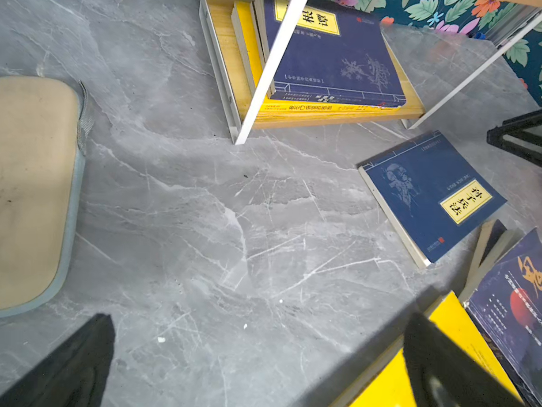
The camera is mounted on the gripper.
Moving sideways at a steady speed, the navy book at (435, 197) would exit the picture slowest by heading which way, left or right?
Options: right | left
left
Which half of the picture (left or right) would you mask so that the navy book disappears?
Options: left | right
right
